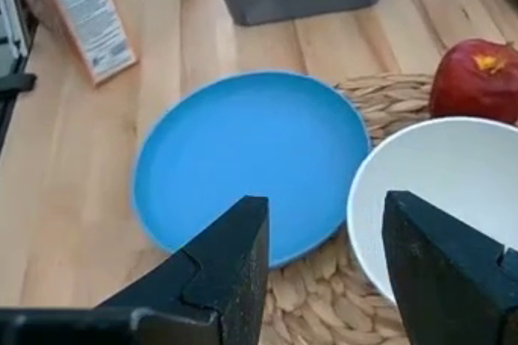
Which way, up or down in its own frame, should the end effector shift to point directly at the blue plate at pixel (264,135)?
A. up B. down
B
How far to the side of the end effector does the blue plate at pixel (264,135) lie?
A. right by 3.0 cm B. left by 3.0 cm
B
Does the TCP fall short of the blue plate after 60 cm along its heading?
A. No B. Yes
A
